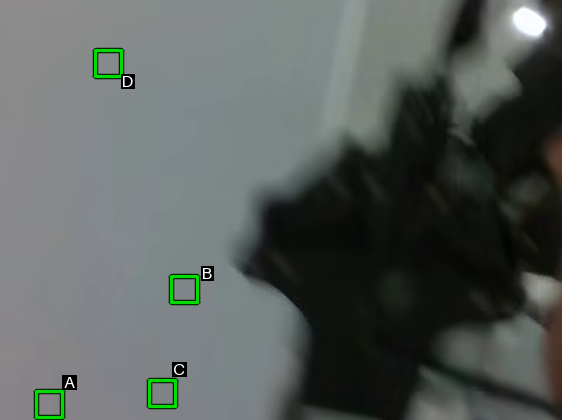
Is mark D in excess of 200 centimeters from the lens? No
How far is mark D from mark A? That's roughly 25.6 centimeters.
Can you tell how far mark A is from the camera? I'd say 70.2 centimeters.
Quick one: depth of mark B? Estimated at 73.1 centimeters.
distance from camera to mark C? Estimated at 70.7 centimeters.
